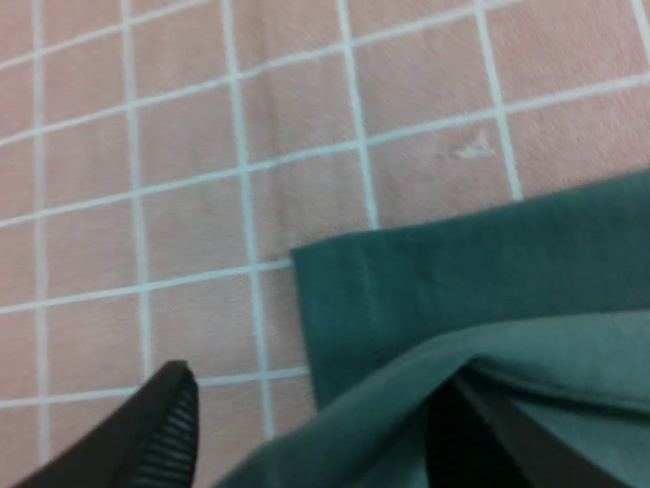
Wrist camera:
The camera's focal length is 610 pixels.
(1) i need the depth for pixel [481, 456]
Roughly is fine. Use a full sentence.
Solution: The depth of pixel [481, 456] is 9 cm.
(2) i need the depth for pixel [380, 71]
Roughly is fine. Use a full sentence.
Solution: The depth of pixel [380, 71] is 23 cm.
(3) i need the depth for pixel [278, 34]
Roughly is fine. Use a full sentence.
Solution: The depth of pixel [278, 34] is 25 cm.
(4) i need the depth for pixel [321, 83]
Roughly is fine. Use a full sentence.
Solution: The depth of pixel [321, 83] is 23 cm.
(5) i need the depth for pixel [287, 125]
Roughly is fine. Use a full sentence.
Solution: The depth of pixel [287, 125] is 24 cm.
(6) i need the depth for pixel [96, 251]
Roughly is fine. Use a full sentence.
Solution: The depth of pixel [96, 251] is 25 cm.
